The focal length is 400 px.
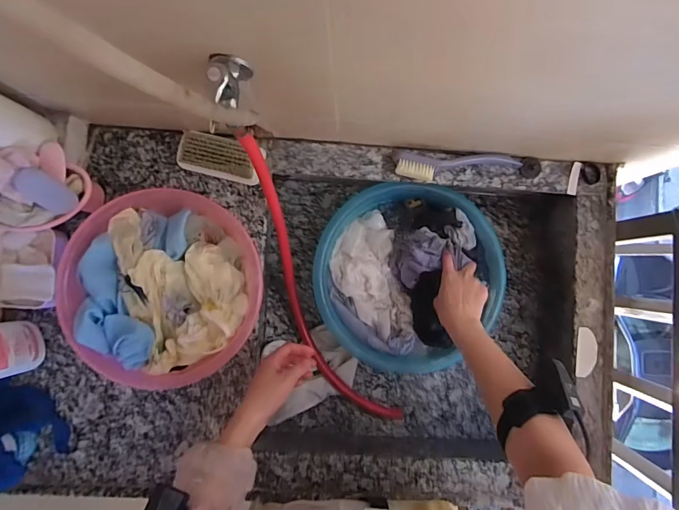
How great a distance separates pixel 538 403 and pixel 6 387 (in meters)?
0.78

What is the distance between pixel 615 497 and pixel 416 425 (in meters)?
0.54

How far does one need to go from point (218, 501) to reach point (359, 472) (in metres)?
0.28

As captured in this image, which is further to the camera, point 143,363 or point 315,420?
point 315,420

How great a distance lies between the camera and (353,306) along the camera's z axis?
2.501 feet

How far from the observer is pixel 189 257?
0.60 m

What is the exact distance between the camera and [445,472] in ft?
2.19

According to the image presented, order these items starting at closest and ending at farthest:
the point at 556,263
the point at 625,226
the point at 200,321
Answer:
1. the point at 200,321
2. the point at 625,226
3. the point at 556,263

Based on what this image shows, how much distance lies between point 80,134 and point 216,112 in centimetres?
44.3

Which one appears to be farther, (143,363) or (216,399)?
(216,399)

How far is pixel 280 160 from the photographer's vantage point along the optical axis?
2.330ft

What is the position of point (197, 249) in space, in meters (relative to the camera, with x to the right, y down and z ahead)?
(-0.204, -0.008, 0.607)

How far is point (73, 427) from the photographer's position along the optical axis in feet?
2.24

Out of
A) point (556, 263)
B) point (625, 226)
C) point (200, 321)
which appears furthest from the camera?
point (556, 263)

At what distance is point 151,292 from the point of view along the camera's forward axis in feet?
1.94

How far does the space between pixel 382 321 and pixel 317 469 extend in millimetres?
269

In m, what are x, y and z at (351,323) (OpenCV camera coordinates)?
(0.025, 0.129, 0.760)

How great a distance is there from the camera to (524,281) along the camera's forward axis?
2.785 feet

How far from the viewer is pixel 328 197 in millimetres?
869

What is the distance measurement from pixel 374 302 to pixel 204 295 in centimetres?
30.9

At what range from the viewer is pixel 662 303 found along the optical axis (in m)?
0.58

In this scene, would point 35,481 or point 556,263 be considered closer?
point 35,481

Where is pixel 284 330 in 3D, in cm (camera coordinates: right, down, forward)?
(-11.2, 15.7, 85.0)
